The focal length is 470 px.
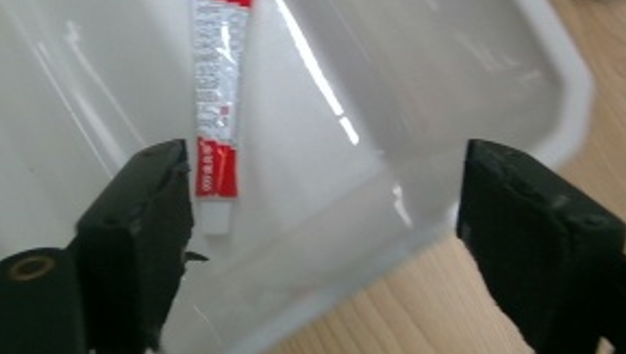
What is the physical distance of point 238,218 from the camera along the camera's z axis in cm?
24.6

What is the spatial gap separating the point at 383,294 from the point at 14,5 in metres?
0.250

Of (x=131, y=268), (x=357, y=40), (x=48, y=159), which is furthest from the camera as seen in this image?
(x=357, y=40)

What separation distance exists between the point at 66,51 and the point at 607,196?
0.975 ft

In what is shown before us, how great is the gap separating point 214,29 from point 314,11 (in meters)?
0.053

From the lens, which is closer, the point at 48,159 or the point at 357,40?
the point at 48,159

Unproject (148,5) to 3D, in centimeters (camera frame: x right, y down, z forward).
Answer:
(-8.8, -9.2, 24.3)

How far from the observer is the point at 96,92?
24.2 cm

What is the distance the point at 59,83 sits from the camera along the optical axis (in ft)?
0.790

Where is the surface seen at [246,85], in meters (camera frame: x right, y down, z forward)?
(-0.035, -0.048, 0.244)

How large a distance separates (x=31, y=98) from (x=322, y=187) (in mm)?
154

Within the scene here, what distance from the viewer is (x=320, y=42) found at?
0.246 metres

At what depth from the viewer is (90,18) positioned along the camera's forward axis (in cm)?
24.1

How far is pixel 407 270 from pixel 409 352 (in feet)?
0.140

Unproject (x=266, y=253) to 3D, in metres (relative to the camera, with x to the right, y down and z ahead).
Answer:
(-0.024, 0.039, 0.246)

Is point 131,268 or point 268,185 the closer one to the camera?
point 131,268

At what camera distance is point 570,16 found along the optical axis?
254 mm

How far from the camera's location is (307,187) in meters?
0.247

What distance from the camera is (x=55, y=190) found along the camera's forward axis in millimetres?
212

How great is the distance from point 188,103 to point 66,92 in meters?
0.065

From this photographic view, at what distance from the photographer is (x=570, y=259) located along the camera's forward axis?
0.230ft

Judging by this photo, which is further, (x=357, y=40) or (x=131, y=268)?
(x=357, y=40)

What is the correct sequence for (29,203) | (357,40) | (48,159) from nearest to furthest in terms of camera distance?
(29,203), (48,159), (357,40)
